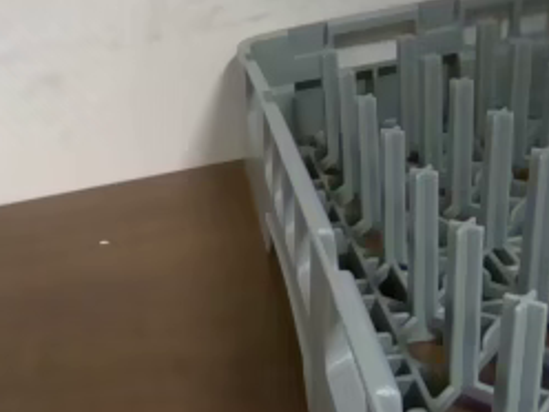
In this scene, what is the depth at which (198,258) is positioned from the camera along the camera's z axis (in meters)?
0.485

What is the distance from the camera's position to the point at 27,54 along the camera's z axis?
553 mm

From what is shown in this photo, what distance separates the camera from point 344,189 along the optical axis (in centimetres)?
52.5

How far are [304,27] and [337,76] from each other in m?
0.057

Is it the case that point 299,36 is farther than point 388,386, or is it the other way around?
point 299,36

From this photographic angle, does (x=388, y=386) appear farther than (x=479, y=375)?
No

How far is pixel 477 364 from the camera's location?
13.56 inches

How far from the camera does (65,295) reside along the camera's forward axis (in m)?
0.460

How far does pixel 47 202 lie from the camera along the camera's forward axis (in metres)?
0.596

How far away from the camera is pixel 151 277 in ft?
1.541

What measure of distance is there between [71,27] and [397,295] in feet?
1.051

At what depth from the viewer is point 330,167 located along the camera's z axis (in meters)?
0.560

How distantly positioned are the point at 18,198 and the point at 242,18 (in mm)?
238

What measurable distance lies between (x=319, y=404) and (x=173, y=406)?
88 mm

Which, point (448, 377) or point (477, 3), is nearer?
point (448, 377)

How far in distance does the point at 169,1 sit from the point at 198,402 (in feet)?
1.079

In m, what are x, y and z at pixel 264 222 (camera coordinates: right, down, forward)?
(-0.008, 0.012, 0.496)

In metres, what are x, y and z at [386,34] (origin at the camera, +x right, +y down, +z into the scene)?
(0.081, -0.130, 0.596)

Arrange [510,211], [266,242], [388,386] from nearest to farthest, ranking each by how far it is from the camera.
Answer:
[388,386], [510,211], [266,242]

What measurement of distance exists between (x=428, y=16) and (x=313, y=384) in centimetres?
36.5

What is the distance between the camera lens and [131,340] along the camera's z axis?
410 mm

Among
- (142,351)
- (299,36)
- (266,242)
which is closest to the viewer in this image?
(142,351)

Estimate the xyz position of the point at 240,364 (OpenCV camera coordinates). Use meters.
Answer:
(-0.018, 0.084, 0.381)
